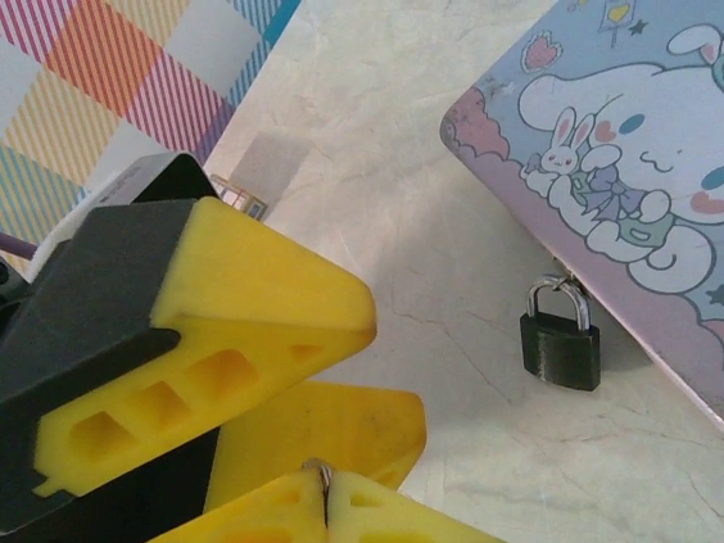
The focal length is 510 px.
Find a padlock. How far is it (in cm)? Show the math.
Location: (561, 347)
Opposite edges: (521, 333), (598, 333)
Size in pixels = 598 - 521 = 77 px
Physical size ≈ 3.1 cm
Depth = focal length * physical size / size in pixels = 510 * 3.1 / 77 = 20.5 cm
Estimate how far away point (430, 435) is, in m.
0.257
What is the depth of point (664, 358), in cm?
13.8
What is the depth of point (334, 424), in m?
0.129
